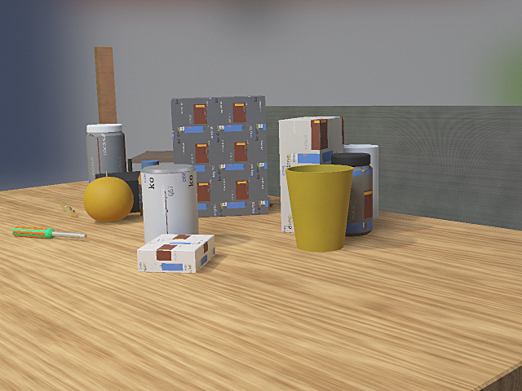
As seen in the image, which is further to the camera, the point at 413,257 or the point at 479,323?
the point at 413,257

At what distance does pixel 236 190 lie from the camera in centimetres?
114.0

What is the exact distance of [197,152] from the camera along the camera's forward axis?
112.4cm

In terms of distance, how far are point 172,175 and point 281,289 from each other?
0.249 m

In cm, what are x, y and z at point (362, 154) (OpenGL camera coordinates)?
(14.4, 5.8, -96.5)

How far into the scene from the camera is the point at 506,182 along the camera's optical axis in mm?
1290

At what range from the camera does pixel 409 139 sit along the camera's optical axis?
1441 millimetres

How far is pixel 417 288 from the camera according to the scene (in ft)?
2.327

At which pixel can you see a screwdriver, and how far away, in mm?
(43, 233), 1001 mm

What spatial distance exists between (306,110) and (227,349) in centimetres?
115.1

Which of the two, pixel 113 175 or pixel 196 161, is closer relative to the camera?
pixel 196 161

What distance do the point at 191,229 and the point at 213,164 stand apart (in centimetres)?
23.9

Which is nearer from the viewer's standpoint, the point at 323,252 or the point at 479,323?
the point at 479,323

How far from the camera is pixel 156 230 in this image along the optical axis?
0.900 m

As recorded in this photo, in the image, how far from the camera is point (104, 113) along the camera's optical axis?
339.2 centimetres

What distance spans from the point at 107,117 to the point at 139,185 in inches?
92.03

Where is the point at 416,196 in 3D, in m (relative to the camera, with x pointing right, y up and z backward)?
(0.330, -0.003, -1.447)

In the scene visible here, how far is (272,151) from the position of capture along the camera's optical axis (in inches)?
69.37
